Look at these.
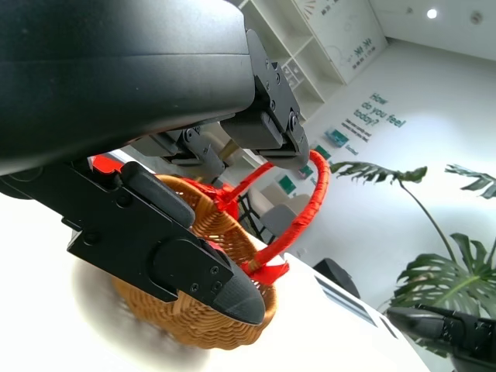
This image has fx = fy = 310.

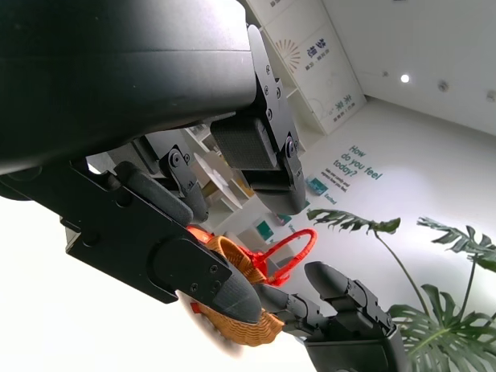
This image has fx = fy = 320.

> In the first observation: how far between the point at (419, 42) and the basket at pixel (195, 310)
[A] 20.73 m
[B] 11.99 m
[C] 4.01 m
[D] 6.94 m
C
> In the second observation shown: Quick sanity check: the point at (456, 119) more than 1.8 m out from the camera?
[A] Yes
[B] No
A
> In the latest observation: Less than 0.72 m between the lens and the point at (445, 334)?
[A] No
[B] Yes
A
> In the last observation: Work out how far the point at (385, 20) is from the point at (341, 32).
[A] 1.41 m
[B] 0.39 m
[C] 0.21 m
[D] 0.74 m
D
